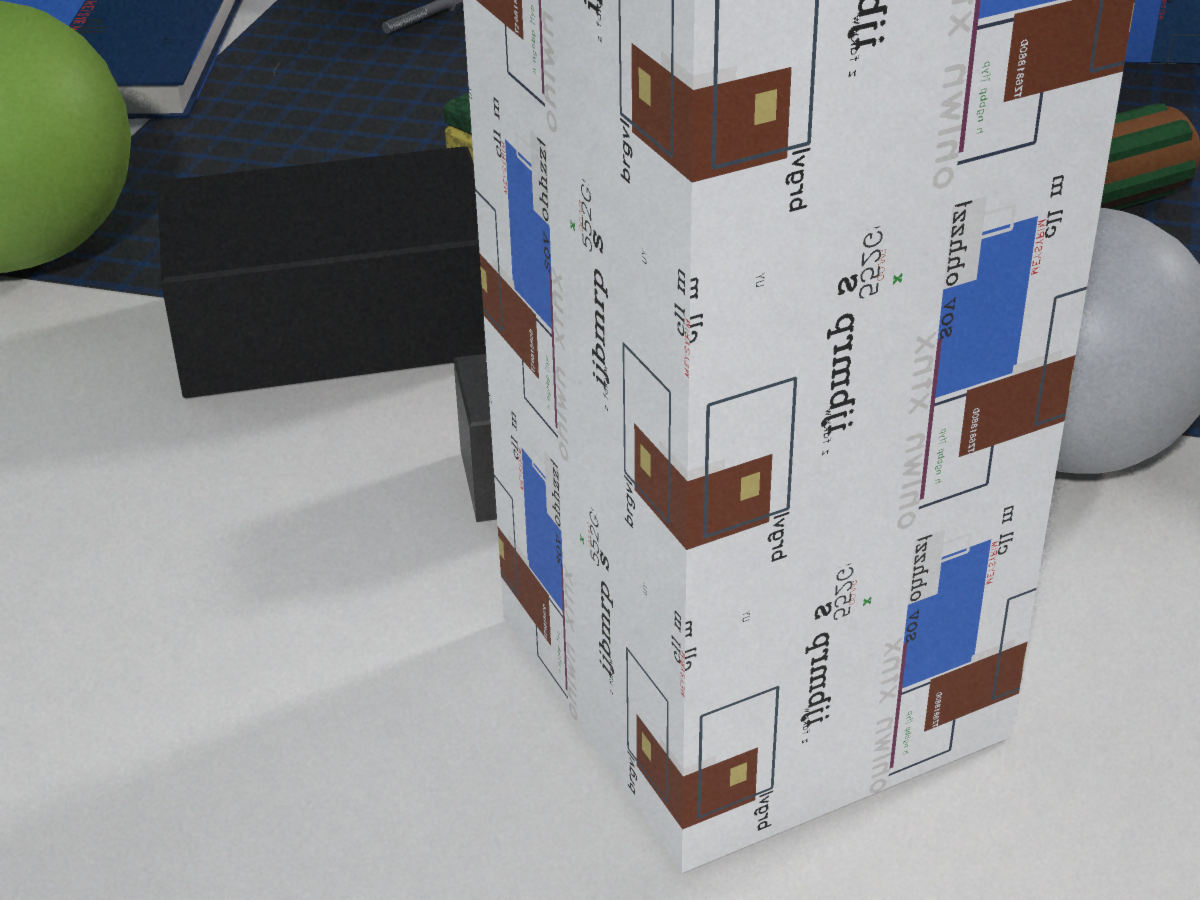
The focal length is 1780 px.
Input: What's the camera depth reading for the bolt at pixel (420, 14)?
Output: 595 mm
Input: What's the camera depth reading for the block at pixel (321, 270)?
Output: 407 mm
Input: What's the camera depth reading for point (807, 881)?
Output: 301 mm
Input: What's the camera depth reading for point (1147, 267)?
Output: 357 mm
